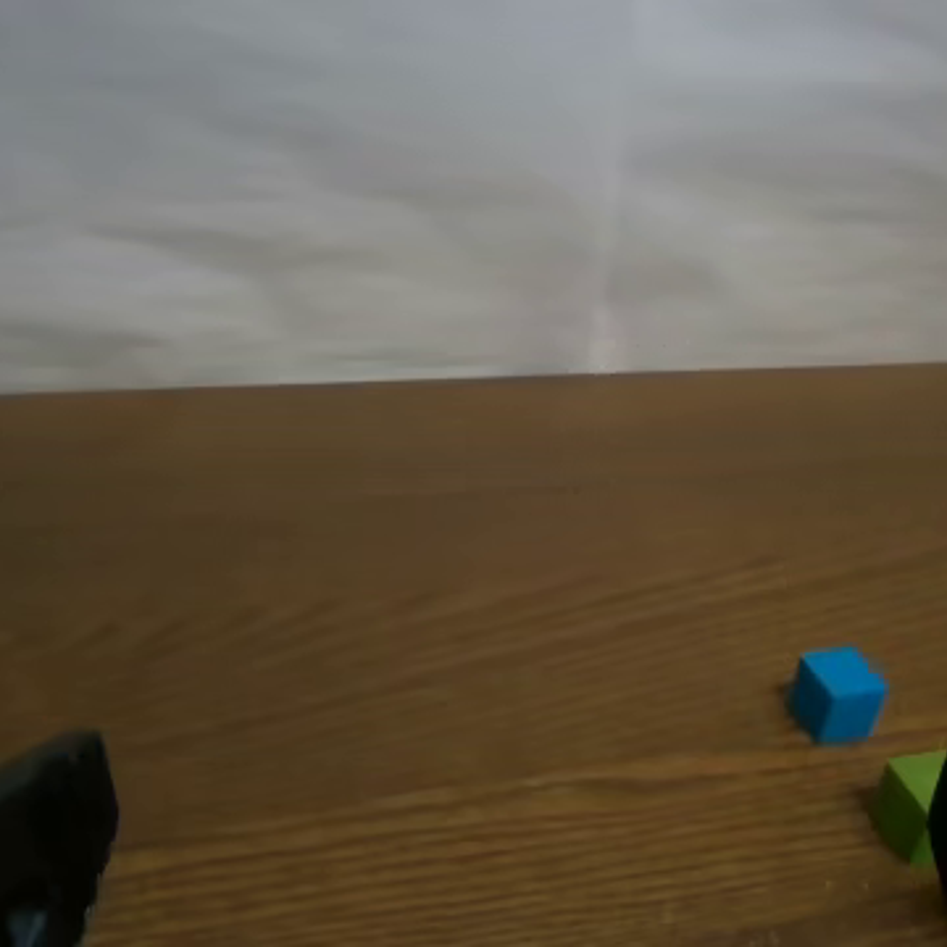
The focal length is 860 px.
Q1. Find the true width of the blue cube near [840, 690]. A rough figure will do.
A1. 0.04 m

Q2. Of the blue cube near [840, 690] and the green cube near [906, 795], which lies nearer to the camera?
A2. the green cube

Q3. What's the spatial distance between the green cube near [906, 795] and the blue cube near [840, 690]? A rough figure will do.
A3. 0.05 m

